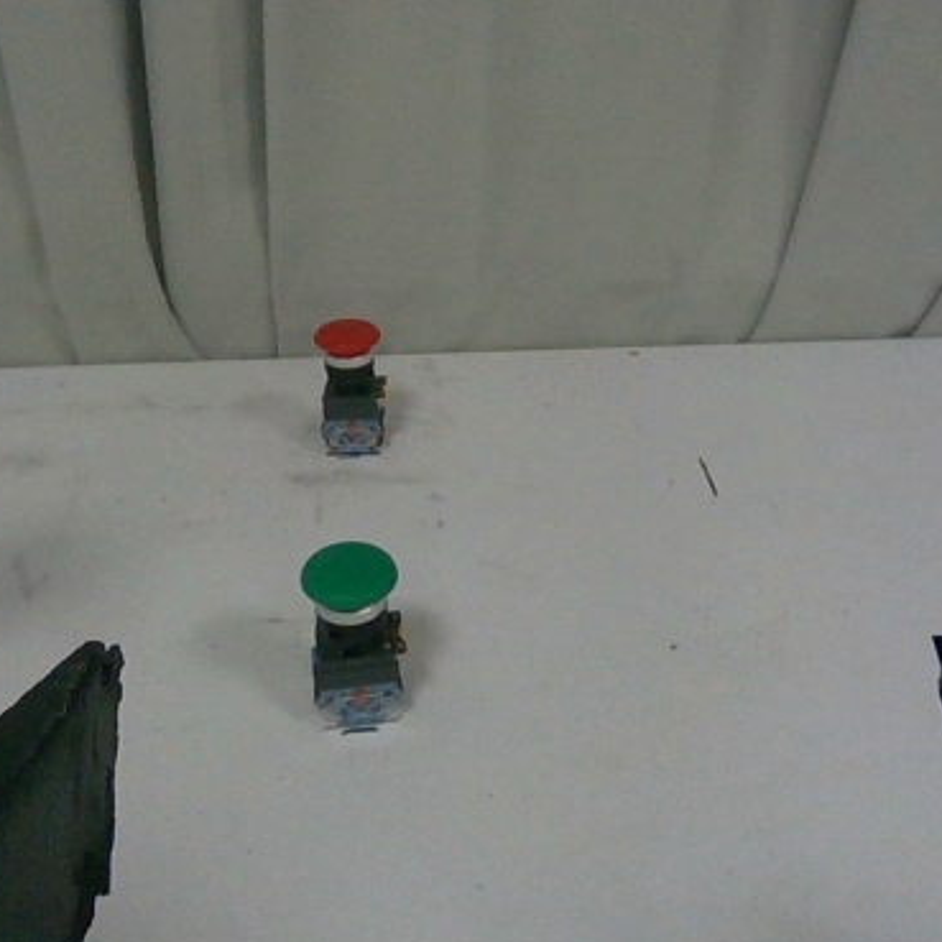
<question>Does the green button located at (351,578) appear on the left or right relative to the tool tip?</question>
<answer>Left</answer>
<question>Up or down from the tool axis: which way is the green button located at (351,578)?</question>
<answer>Down</answer>
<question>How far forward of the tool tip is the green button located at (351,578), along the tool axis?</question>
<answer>23.3 cm</answer>
